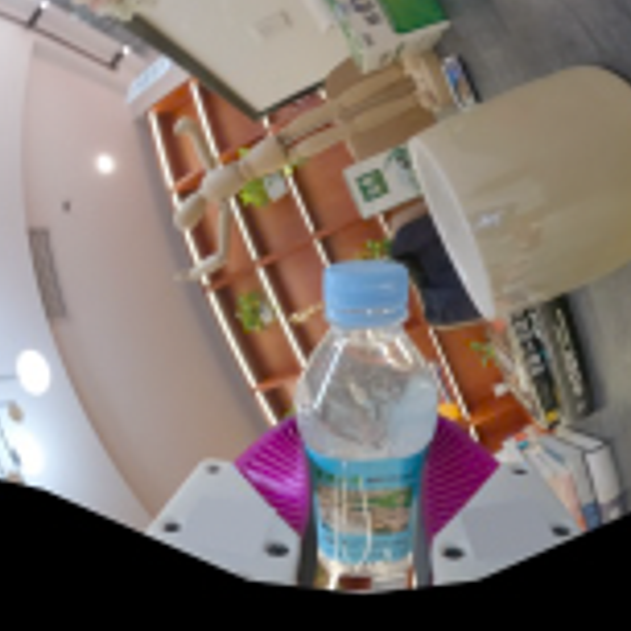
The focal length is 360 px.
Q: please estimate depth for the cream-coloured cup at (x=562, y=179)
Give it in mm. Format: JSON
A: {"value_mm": 82}
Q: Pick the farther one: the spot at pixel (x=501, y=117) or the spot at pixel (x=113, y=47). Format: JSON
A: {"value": "spot at pixel (x=113, y=47)"}
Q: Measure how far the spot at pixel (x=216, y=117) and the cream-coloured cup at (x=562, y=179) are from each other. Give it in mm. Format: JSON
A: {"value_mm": 2777}
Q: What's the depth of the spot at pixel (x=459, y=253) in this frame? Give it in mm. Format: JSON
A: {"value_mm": 153}
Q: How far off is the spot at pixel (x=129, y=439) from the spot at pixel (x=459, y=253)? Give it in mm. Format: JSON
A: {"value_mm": 1910}
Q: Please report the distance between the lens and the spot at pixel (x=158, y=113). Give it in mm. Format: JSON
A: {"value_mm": 2384}
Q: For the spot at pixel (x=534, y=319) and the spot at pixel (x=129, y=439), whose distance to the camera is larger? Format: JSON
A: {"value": "spot at pixel (x=129, y=439)"}
